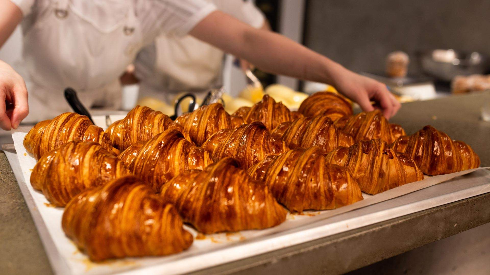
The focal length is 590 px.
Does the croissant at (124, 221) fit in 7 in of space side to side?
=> Yes.
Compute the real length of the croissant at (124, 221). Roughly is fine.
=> Approximately 14 cm.
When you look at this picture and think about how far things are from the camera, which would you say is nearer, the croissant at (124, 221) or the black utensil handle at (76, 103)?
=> The croissant, it seems.
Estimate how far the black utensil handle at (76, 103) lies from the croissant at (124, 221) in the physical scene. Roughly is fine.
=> About 35 cm apart.
